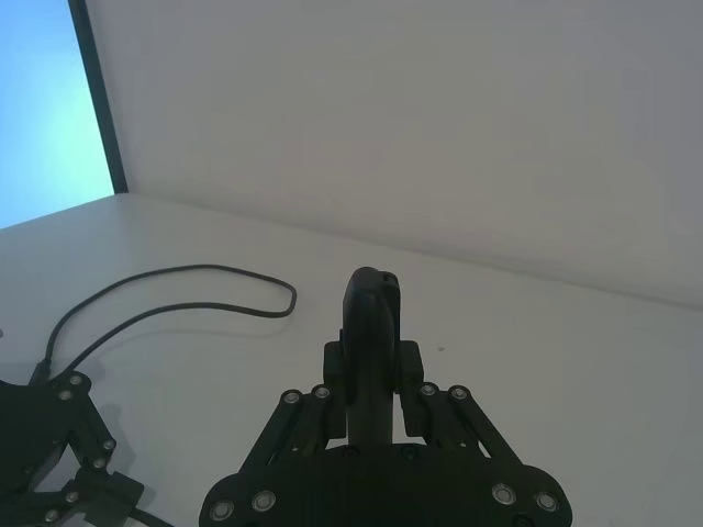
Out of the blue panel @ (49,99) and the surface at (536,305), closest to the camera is the surface at (536,305).
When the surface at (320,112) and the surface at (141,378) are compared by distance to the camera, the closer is the surface at (141,378).
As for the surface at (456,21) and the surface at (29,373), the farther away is the surface at (456,21).
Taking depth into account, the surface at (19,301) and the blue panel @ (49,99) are 46.0 cm apart.
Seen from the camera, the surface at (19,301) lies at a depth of 43.2 cm.
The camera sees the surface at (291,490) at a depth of 10.3 cm.
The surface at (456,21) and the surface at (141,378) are 45.3 cm apart.
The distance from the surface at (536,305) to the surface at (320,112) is 35.1 cm.
